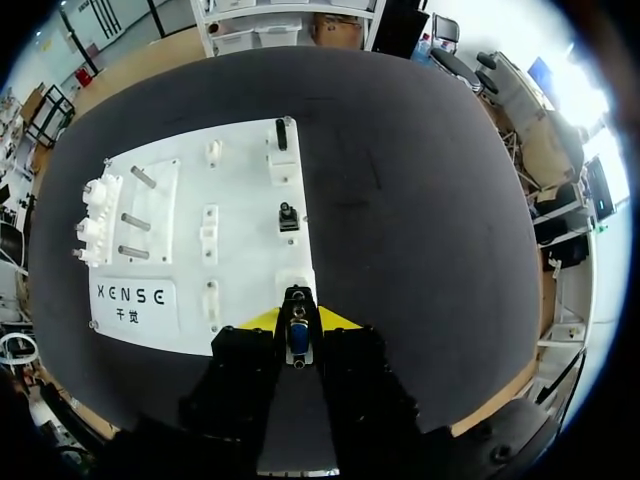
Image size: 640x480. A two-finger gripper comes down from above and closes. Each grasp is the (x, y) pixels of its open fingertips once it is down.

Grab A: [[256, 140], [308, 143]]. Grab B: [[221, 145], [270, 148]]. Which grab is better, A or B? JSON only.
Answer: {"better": "A", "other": "finger_hits_object"}

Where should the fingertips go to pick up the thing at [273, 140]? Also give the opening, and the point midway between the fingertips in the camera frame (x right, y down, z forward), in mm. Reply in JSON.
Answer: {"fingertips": [[256, 152], [308, 142]], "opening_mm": 50, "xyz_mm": [-25, -82, 188]}

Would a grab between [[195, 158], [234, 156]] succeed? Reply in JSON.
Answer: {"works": true}

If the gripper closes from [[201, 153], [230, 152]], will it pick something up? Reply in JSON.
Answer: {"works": true}

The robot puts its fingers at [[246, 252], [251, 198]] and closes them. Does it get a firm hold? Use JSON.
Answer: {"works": false, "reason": "misses"}

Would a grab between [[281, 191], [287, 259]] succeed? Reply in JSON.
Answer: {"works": true}

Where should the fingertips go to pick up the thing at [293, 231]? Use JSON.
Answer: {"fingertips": [[268, 224], [311, 222]]}

